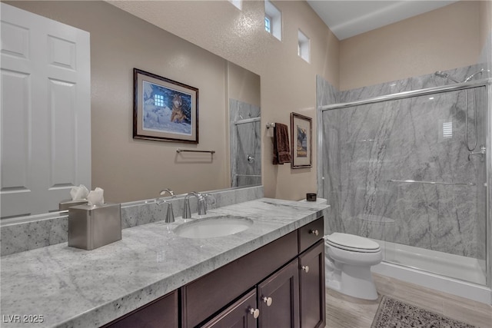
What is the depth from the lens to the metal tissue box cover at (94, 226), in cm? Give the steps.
Opposite edges: (68, 226), (121, 226)
True span across the view ≈ 18.4 cm
Span in the image = 121 - 68 = 53 px
Focal length ≈ 230 px
Depth = focal length × true span / span in the image = 230 × 18.4 / 53 = 79.8 cm
